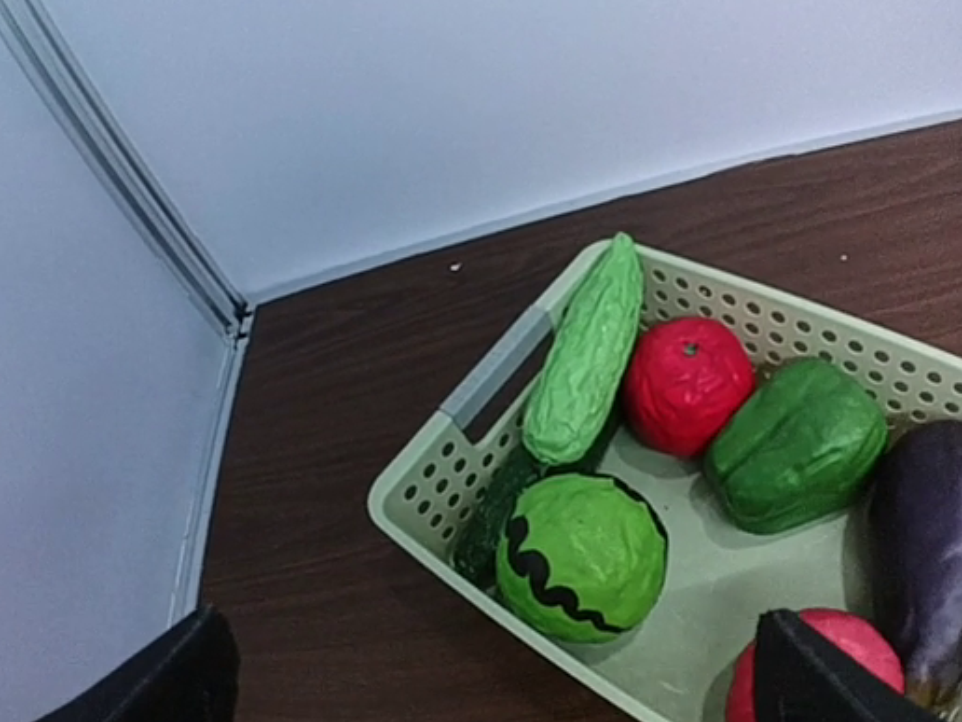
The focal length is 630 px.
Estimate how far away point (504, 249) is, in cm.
51.8
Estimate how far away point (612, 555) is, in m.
0.244
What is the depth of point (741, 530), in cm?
30.2
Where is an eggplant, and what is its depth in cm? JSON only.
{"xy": [940, 525], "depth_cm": 21.0}
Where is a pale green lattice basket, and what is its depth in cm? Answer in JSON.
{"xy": [435, 525], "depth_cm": 32.2}
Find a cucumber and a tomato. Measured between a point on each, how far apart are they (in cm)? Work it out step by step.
Cucumber: at (588, 351), depth ≈ 31.4 cm
Tomato: at (688, 383), depth ≈ 30.0 cm
Gap in the image plane ≈ 5.2 cm
Depth gap = 31.4 − 30.0 = 1.4 cm
Distance = √(gap in the image plane² + depth gap²) = √(5.2² + 1.4²) = 5.4 cm
